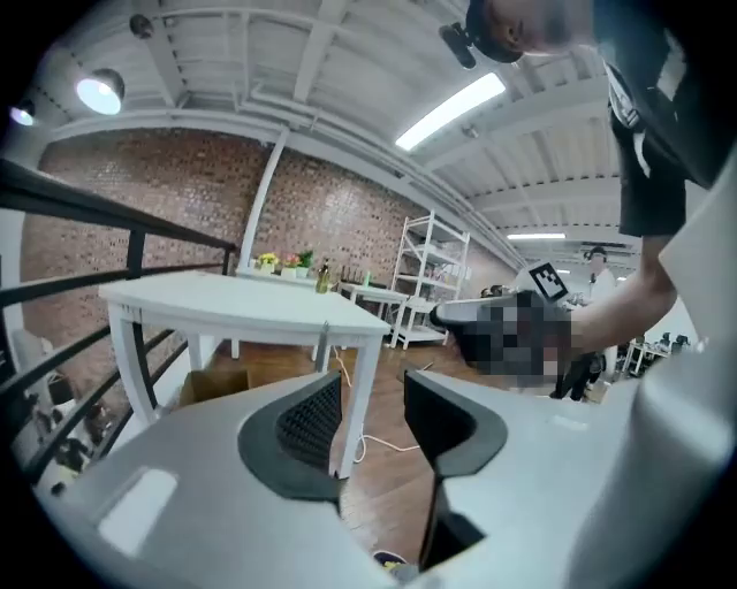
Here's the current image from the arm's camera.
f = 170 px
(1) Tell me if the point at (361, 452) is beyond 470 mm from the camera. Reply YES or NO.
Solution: YES
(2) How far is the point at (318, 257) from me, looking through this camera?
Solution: ~2158 mm
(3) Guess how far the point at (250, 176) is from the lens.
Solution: ~1585 mm
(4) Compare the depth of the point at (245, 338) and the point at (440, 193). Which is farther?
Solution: The point at (440, 193)
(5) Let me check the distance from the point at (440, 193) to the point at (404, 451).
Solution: ~3329 mm
